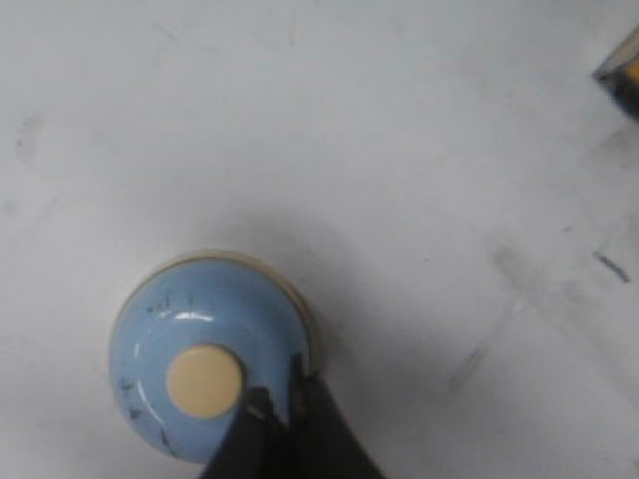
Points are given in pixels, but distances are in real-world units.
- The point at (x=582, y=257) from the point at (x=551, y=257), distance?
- 10 mm
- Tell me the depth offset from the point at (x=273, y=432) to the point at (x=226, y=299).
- 99 mm
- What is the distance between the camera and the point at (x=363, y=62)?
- 233 mm
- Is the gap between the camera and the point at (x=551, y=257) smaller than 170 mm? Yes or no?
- No
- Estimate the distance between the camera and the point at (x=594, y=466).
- 245 mm
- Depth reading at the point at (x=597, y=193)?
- 243 mm
